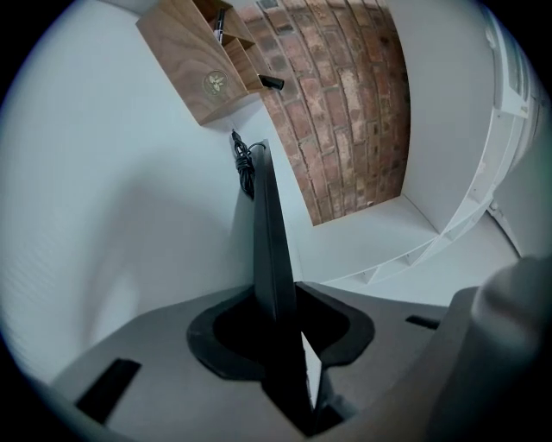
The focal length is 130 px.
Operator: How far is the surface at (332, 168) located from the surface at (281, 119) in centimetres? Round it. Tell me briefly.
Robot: Around 24 cm, point to point.
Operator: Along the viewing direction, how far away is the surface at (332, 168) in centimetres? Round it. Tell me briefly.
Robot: Around 44 cm.
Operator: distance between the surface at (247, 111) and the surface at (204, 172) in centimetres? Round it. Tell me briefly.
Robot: About 21 cm.
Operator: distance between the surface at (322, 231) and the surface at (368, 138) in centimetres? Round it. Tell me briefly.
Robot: About 38 cm apart.
